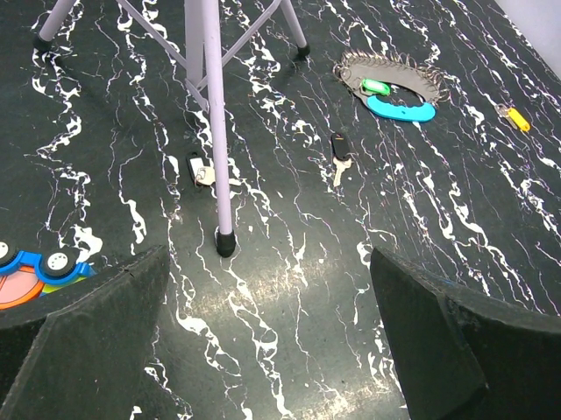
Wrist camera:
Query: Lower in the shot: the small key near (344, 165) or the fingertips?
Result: The fingertips are lower in the shot.
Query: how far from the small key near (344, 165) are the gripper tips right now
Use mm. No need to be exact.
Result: 342mm, roughly.
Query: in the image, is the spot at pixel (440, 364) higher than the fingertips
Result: No.
